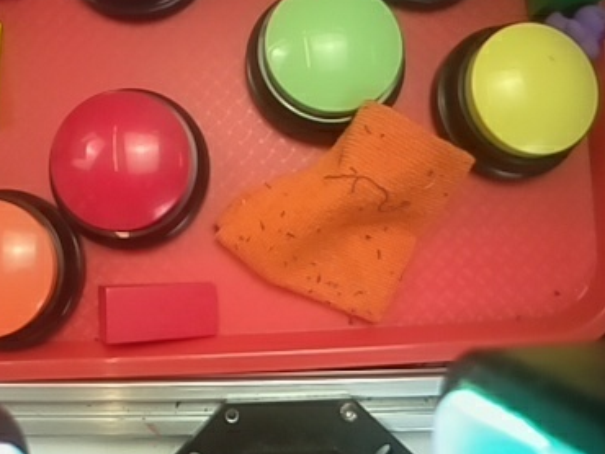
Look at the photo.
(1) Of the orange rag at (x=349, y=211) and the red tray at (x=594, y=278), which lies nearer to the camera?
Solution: orange rag
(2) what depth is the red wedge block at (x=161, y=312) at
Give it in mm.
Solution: 281
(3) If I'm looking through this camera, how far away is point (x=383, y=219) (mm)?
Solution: 286
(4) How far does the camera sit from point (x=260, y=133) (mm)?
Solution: 309
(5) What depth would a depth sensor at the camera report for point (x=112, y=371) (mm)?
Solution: 275
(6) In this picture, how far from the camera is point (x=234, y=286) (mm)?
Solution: 297
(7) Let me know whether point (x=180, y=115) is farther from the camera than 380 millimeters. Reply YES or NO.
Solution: NO
